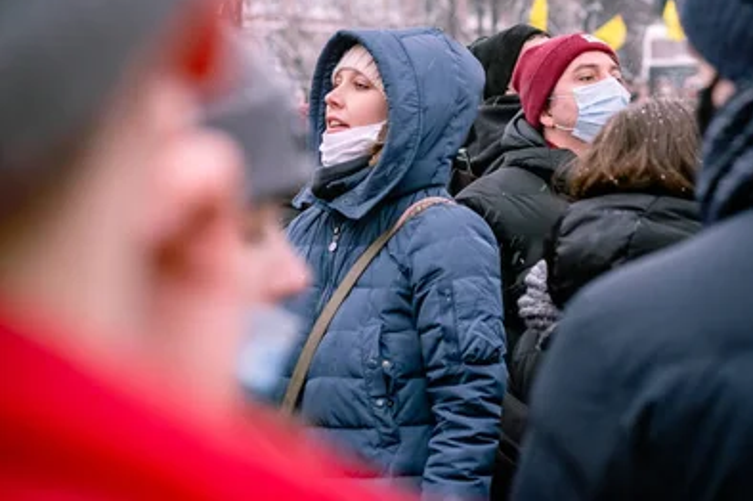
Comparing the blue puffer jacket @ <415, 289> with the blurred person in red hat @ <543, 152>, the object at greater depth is the blurred person in red hat.
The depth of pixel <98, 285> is 1.32 m.
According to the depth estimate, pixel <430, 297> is 3.02 m from the camera.
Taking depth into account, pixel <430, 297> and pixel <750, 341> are 1.21 m apart.
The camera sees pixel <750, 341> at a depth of 1.87 m.
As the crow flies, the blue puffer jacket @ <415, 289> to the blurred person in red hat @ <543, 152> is 0.79 m.
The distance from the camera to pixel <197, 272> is 1.37 m.
